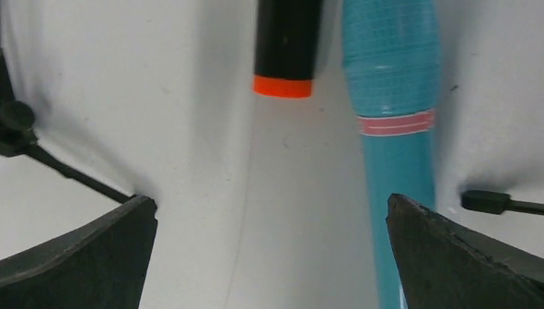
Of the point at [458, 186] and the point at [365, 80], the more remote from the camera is the point at [458, 186].
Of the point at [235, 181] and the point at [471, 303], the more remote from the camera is the point at [235, 181].
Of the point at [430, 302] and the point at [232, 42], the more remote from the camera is the point at [232, 42].
